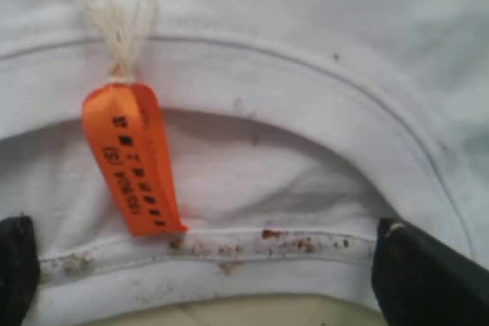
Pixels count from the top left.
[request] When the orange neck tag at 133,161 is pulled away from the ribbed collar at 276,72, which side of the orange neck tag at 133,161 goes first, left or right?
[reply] Left
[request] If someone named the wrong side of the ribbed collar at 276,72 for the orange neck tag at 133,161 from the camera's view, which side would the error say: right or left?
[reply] Right
